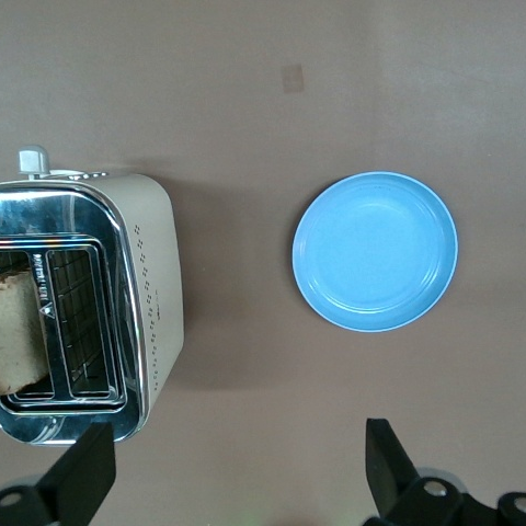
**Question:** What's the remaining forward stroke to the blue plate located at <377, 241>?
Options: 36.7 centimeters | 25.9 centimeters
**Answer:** 36.7 centimeters

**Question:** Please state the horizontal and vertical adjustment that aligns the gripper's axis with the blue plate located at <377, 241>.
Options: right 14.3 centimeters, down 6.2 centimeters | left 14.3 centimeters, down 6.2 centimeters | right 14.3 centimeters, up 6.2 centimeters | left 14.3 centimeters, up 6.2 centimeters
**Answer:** right 14.3 centimeters, up 6.2 centimeters

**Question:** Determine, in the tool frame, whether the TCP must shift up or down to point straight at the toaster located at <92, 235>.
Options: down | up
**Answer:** up

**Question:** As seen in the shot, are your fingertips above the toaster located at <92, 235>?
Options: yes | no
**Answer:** no

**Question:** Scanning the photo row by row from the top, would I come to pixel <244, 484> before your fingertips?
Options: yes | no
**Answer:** no

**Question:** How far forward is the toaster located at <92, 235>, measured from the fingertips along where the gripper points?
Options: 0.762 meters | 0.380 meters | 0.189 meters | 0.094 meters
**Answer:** 0.189 meters

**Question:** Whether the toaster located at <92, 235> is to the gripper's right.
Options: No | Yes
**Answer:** No

